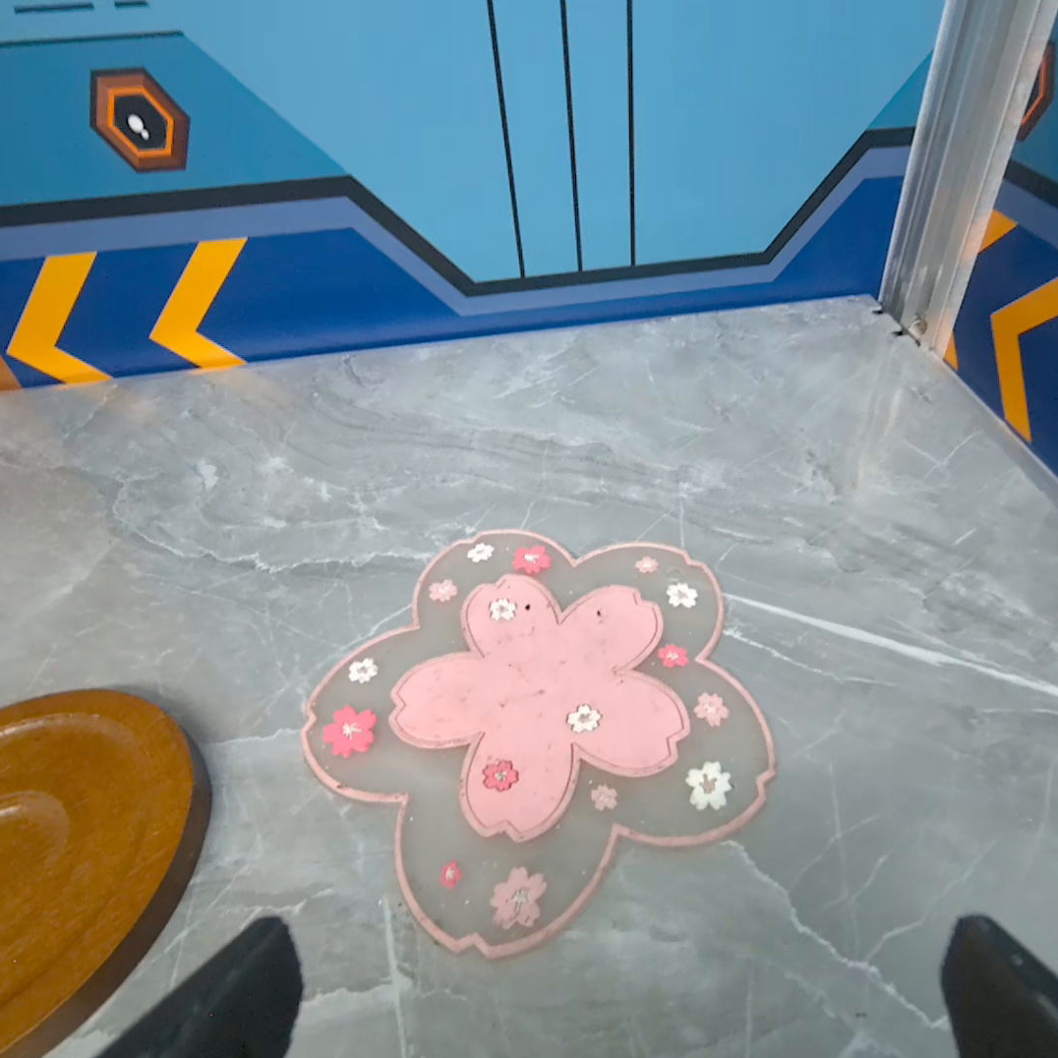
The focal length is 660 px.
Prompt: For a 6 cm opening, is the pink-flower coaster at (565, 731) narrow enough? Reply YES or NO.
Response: NO

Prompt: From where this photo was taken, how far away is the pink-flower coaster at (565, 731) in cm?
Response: about 22.1 cm

